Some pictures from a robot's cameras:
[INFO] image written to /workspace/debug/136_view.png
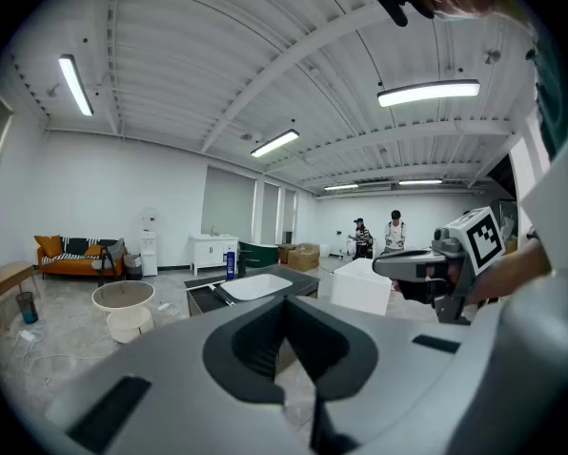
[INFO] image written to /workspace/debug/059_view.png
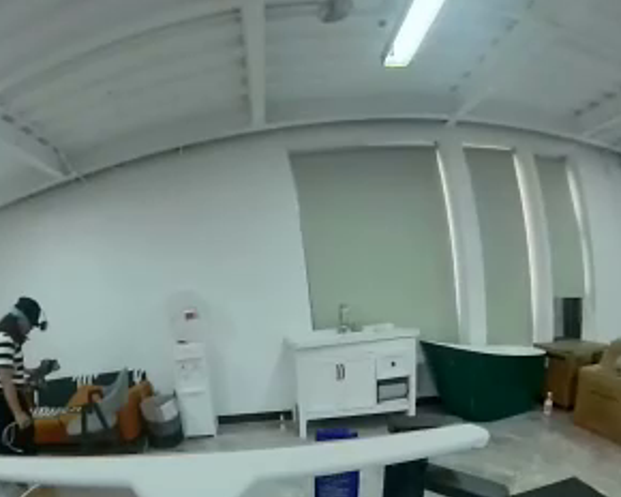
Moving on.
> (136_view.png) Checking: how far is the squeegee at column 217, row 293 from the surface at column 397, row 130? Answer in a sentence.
They're about 3.08 meters apart.
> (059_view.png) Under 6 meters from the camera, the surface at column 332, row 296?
yep
